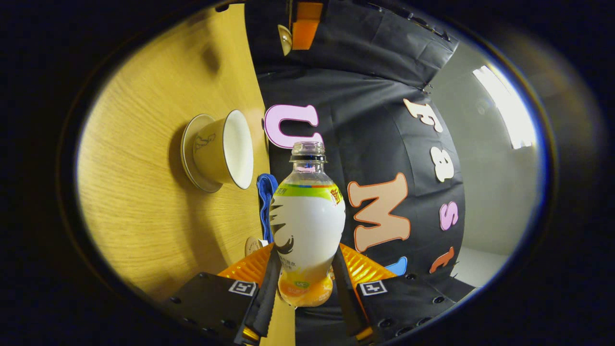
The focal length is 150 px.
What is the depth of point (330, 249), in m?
0.102
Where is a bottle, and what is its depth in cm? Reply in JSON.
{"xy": [308, 205], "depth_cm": 9.4}
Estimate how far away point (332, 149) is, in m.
0.706
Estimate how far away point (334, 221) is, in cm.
9.9
